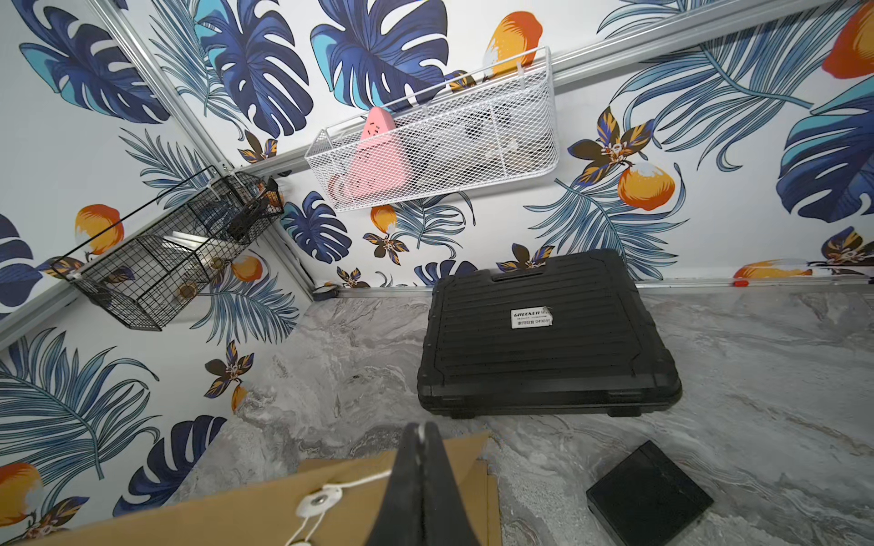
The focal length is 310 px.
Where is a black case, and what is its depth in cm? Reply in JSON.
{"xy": [593, 362], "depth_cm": 44.3}
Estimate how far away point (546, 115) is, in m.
0.375
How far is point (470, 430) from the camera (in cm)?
50.8
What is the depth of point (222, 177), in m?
0.760
